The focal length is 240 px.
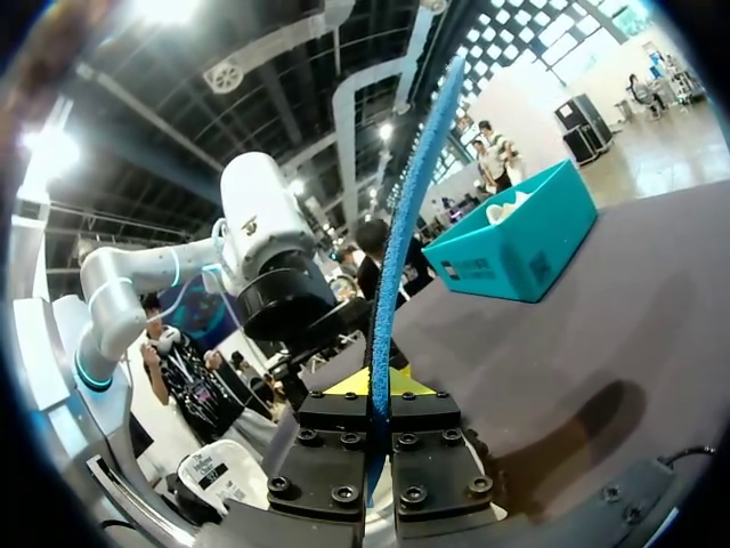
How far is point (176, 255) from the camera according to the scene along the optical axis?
407 mm

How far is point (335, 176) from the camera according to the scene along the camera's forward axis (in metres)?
7.226

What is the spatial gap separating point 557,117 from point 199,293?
651.4 centimetres

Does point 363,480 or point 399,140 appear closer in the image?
point 363,480

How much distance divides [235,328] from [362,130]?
652.3 centimetres

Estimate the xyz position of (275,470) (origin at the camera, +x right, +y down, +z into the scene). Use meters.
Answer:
(-0.211, 0.380, 0.332)

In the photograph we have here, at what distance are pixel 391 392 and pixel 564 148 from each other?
5.907 m

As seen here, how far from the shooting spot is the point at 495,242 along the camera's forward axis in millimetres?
333

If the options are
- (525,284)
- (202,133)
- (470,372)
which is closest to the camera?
(470,372)

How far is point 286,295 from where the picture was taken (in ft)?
0.579

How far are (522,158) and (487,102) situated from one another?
1.610 metres

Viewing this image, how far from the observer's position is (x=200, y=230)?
17.445 ft

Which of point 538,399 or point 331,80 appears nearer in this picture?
point 538,399

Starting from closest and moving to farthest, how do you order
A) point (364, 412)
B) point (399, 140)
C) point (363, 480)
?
point (363, 480)
point (364, 412)
point (399, 140)

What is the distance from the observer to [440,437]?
0.065 meters

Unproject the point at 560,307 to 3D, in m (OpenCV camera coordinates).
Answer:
(0.253, 0.038, 0.268)

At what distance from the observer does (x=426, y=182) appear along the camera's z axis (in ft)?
0.218

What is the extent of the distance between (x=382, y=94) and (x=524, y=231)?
22.606 ft

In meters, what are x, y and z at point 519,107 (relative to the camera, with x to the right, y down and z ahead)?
(3.078, -3.839, 3.630)

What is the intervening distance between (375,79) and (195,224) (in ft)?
19.764

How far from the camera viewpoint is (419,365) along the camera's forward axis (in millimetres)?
424

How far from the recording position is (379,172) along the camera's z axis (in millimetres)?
7603

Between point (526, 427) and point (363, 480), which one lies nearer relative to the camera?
point (363, 480)
